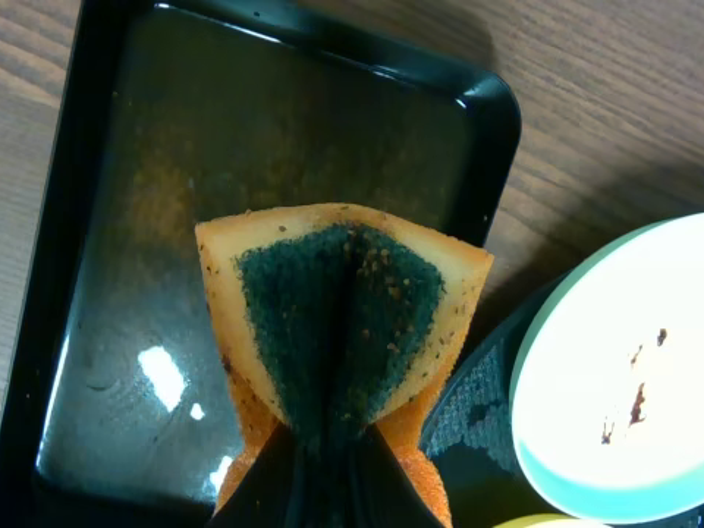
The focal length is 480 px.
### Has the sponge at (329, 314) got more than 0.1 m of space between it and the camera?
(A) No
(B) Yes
A

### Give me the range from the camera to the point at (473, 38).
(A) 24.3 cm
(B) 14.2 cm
A

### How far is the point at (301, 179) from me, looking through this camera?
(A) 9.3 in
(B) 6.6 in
A

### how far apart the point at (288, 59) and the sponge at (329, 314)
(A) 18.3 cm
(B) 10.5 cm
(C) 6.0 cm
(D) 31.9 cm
A

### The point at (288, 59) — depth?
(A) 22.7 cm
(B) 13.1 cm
A

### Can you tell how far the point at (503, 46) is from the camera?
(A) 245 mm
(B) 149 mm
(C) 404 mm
A

